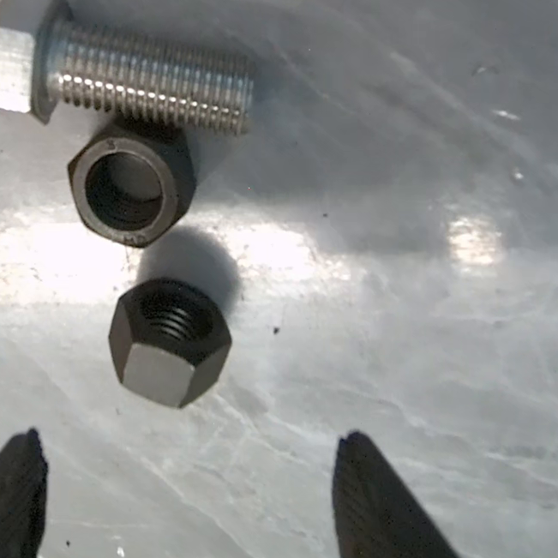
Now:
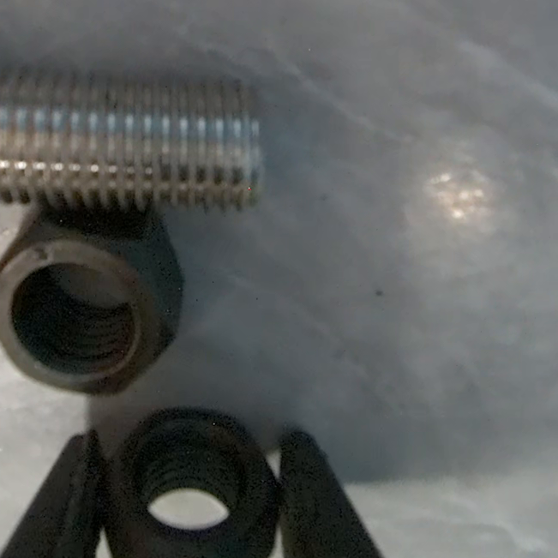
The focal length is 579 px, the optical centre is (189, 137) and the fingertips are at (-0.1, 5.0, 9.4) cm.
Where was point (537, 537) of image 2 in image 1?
[420, 416]
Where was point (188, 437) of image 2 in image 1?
[178, 298]
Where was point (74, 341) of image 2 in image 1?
[118, 209]
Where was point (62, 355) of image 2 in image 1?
[110, 216]
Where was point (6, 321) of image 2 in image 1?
[81, 186]
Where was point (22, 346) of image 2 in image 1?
[88, 205]
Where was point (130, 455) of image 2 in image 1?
[139, 294]
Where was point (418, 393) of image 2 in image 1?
[345, 291]
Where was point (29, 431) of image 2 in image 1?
[76, 277]
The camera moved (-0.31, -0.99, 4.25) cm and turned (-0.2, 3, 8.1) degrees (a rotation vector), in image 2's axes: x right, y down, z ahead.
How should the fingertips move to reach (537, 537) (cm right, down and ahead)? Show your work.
Same point in image 1: (420, 416)
Lens distortion: small
Corrected for the turn = (420, 416) rotated by (0.2, -3, -8.1) degrees = (421, 375)
Disparity in y = 375 - 537 = -162 px
Pixels from centre = 375 - 137 = 238 px
Depth = (focal length * move down - pixels from centre * move ahead) / disparity = (579 * (-0.99) - 238 * 4.25) / (-162) = (-573.21 - 1011.5) / (-162) = -1584.71 / (-162) = 9.8 cm
Right of the camera ~ 5.9 cm
Down from the camera ~ 6.3 cm
Offset = (right, down, depth) - fingertips = (5.9, 6.3, 9.8) - (-0.1, 5.0, 9.4) = (6.0, 1.3, 0.4) cm
Between the fingers? no
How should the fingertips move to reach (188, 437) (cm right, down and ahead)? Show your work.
Same point in image 1: (178, 298)
Lens distortion: small
Corrected for the turn = (178, 298) rotated by (0.2, -3, -8.1) degrees = (170, 298)
Disparity in y = 298 - 437 = -139 px
Pixels from centre = 298 - 137 = 161 px
Depth = (focal length * move down - pixels from centre * move ahead) / disparity = (579 * (-0.99) - 161 * 4.25) / (-139) = (-573.21 - 684.25) / (-139) = -1257.46 / (-139) = 9.0 cm
Right of the camera ~ 0.0 cm
Down from the camera ~ 4.4 cm
Offset = (right, down, depth) - fingertips = (0.0, 4.4, 9.0) - (-0.1, 5.0, 9.4) = (0.1, -0.6, -0.4) cm
Between the fingers? yes
